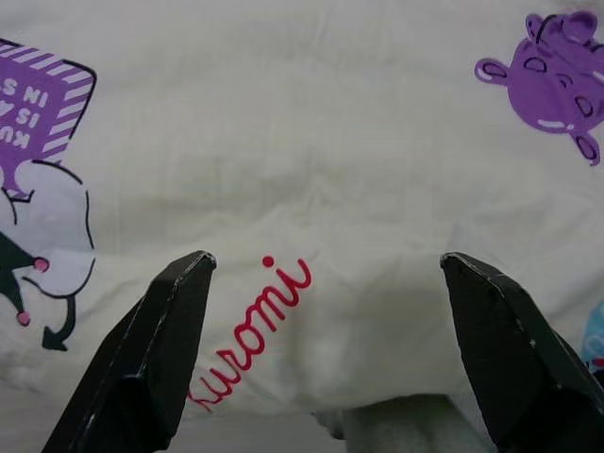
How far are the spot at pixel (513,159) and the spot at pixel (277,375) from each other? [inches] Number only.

7.3

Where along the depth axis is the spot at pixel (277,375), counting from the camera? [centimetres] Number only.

22.0

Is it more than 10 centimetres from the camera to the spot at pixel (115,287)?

Yes

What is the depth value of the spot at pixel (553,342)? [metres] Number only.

0.073

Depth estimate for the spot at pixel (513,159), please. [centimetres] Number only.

22.2

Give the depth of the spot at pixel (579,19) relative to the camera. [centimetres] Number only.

23.7

